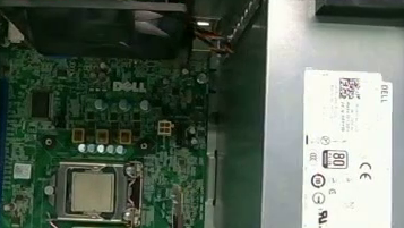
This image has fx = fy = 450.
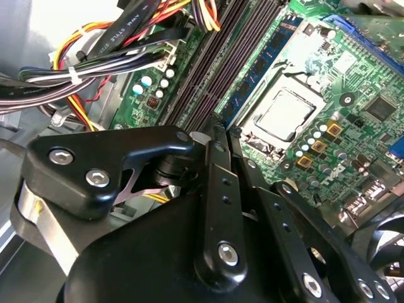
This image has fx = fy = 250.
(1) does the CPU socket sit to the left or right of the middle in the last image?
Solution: Right
